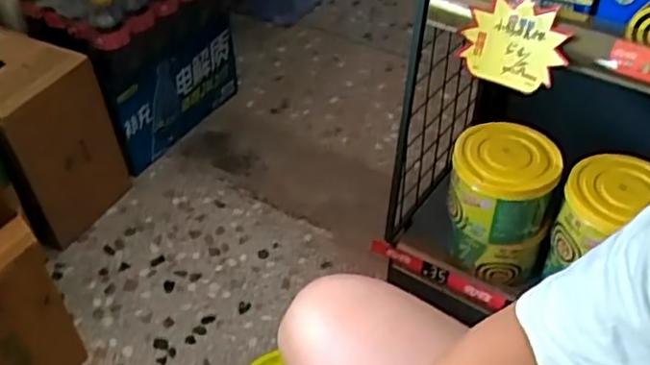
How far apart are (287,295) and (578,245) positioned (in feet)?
1.663

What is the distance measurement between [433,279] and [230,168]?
559 mm

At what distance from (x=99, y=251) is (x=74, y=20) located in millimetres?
411

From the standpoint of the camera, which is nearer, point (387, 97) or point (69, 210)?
point (69, 210)

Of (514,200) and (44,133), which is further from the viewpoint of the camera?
(44,133)

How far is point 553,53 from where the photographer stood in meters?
0.689

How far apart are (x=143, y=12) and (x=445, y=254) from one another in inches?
25.54

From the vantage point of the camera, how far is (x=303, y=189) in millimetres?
1334

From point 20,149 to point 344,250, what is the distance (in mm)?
573

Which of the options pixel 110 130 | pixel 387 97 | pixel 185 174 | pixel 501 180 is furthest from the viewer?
pixel 387 97

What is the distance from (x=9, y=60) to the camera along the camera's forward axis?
1.055 metres

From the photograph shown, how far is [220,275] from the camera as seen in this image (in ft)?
3.812

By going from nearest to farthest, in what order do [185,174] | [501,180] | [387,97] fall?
1. [501,180]
2. [185,174]
3. [387,97]

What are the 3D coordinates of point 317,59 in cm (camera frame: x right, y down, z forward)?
(-1.9, -31.8, 170.5)

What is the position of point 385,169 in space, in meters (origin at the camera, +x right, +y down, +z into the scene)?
(0.125, -0.027, 1.376)

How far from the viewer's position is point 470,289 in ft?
3.131

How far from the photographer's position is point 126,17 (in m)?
1.119

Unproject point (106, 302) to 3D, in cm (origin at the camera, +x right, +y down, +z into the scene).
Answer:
(-37.0, 20.3, 112.0)

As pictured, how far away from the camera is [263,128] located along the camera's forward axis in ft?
4.753

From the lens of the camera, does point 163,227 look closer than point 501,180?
No

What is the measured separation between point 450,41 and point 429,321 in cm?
46.0

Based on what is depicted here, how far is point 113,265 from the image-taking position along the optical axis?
3.837 feet

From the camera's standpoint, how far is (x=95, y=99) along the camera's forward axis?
3.711 ft
